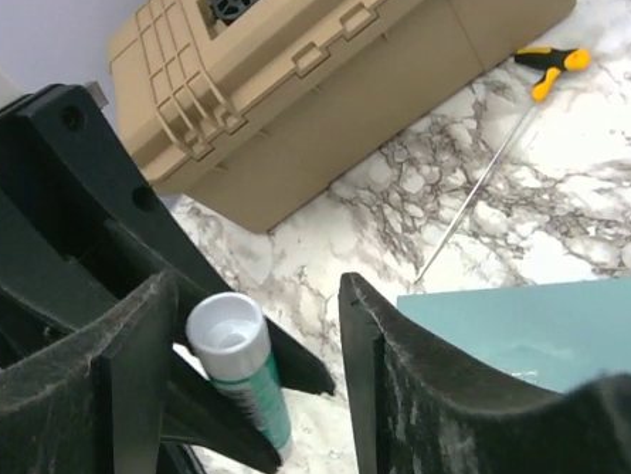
Compare the depth of point (448, 56) and point (257, 12); which is closer to the camera?
Point (257, 12)
Is the separation between the yellow-and-black handle seen at (550, 67) and the camera under 940 mm? (Y/N)
Y
Which is the more faraway one, point (298, 273) or point (509, 178)?
Point (298, 273)
I'd like the distance from the camera to point (121, 105).
~520 mm
I'd like the distance from the camera to point (220, 467).
~558 mm
Say the depth of point (267, 188).
~584 mm
